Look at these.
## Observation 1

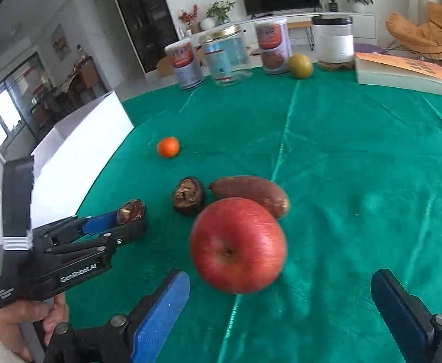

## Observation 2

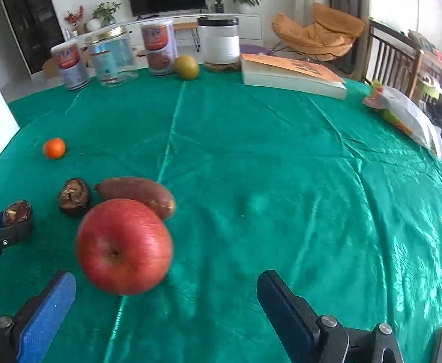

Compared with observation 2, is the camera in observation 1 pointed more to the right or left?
Left.
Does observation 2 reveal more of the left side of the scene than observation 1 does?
No.
